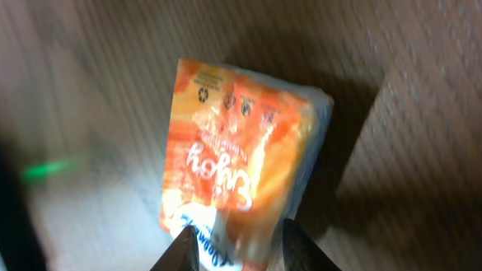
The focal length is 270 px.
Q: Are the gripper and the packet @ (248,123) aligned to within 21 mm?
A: no
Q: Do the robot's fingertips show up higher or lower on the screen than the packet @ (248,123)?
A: lower
